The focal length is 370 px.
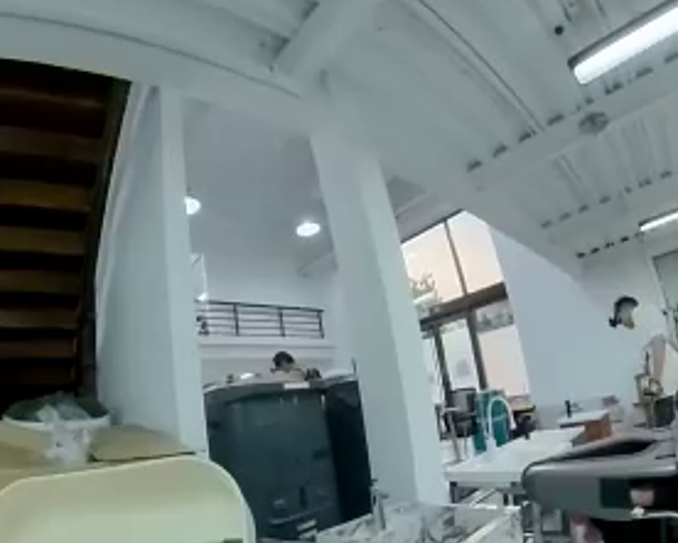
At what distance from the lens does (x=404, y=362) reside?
1.514 metres

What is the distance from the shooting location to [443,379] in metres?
5.626

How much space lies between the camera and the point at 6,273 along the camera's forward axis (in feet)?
5.434

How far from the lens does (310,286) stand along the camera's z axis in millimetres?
6529

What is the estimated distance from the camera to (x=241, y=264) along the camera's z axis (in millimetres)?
5809

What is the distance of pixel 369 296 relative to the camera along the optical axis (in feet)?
5.403

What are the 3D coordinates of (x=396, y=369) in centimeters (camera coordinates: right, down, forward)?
(24.2, 38.9, 149.0)

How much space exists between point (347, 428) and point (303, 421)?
1.064 ft

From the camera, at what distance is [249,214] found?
16.412 ft

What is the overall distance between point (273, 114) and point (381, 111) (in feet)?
2.705

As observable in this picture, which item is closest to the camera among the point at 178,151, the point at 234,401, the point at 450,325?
the point at 234,401

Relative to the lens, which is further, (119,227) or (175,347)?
(119,227)

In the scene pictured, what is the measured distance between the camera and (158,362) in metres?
1.198

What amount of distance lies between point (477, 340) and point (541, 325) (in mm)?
965

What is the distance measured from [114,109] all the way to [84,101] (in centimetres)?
15.9

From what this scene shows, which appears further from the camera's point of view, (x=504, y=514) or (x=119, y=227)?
(x=119, y=227)

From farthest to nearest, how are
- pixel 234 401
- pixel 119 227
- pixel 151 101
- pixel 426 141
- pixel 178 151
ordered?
1. pixel 426 141
2. pixel 119 227
3. pixel 151 101
4. pixel 178 151
5. pixel 234 401

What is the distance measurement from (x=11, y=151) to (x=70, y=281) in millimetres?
885

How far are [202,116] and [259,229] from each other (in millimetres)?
2214

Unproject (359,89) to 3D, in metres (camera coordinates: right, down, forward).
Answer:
(0.148, -1.058, 2.180)

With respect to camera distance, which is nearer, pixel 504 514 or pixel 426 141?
pixel 504 514

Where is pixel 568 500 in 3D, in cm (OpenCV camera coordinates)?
(15.6, 13.5, 20.1)

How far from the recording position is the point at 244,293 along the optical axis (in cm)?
562.4
